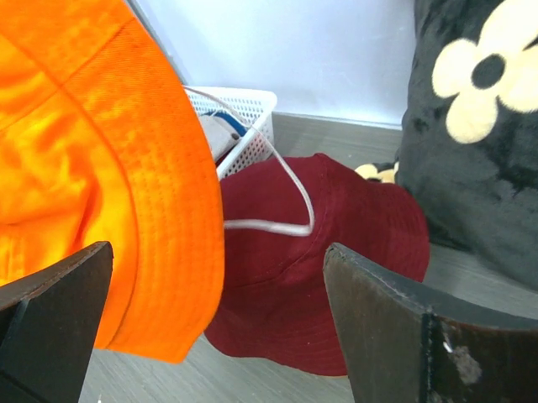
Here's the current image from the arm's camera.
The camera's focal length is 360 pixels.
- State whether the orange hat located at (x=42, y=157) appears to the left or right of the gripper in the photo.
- Left.
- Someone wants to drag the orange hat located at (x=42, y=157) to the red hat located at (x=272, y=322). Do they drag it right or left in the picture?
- Right.
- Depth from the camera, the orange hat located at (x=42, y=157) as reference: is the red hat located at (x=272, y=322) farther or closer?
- Farther.
